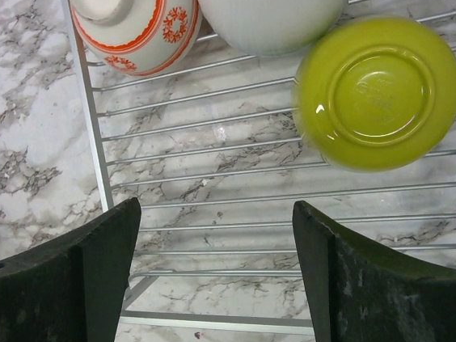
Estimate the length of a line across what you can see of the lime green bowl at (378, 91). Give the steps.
True size ≈ 9.4 cm
Edges: (377, 17), (377, 171)
Size in the image = 171 − 17 = 154 px
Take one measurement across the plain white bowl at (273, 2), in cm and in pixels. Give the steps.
True size ≈ 9.4 cm
Edges: (203, 13), (339, 13)
Size in the image = 339 − 203 = 136 px
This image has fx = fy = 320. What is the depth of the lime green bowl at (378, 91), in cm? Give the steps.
Depth = focal length × true size ÷ size in the image = 320 × 9.4 ÷ 154 = 19.5 cm
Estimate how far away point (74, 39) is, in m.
0.273
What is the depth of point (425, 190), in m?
0.274
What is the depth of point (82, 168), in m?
0.376
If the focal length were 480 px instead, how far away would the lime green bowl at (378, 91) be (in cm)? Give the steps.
Depth = focal length × true size ÷ size in the image = 480 × 9.4 ÷ 154 = 29.3 cm
